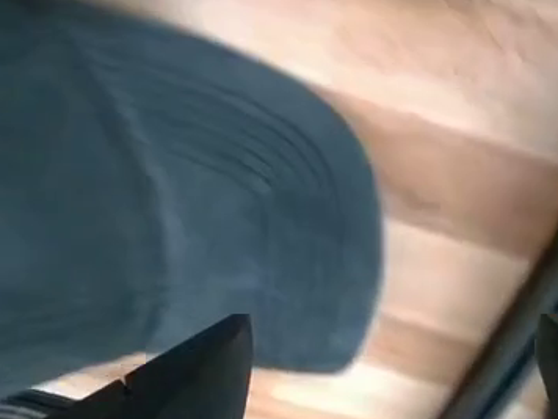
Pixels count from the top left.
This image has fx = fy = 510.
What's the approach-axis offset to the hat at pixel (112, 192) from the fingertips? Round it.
roughly 4 inches
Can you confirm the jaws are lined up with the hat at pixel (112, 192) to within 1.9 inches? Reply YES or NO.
NO
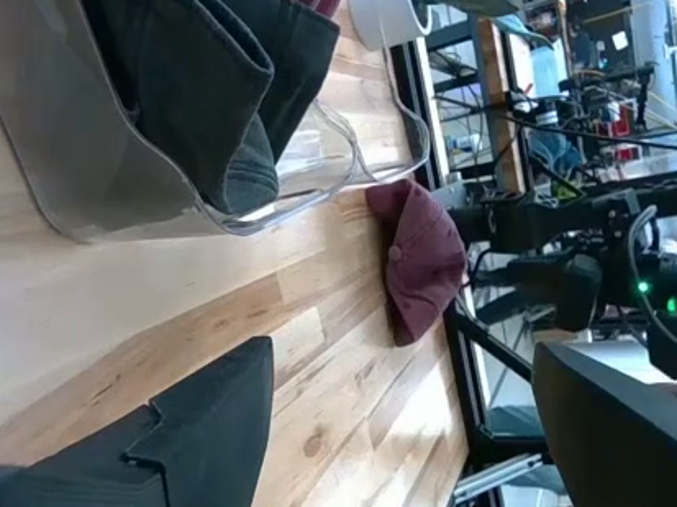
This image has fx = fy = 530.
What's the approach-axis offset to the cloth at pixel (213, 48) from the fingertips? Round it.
roughly 5 inches
